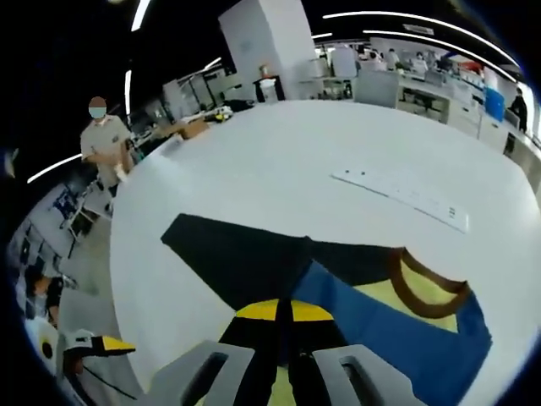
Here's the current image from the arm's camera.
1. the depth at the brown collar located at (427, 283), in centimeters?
16.2
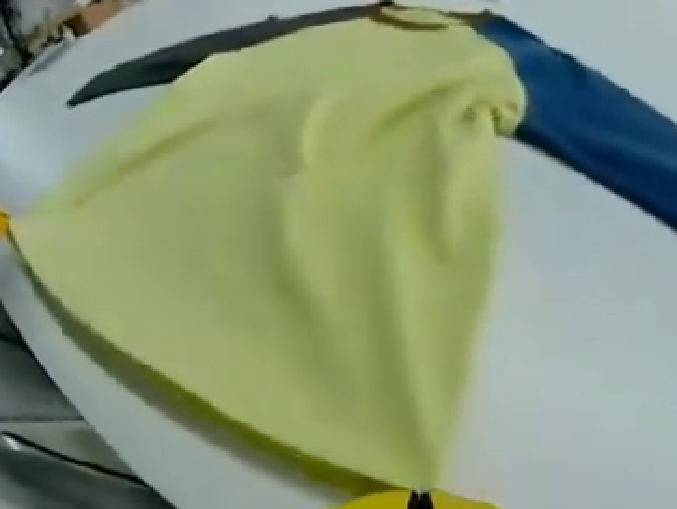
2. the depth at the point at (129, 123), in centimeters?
34.9
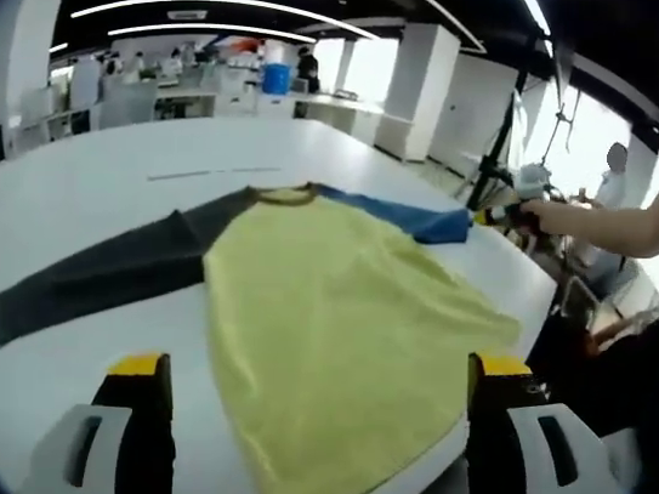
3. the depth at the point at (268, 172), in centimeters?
50.7
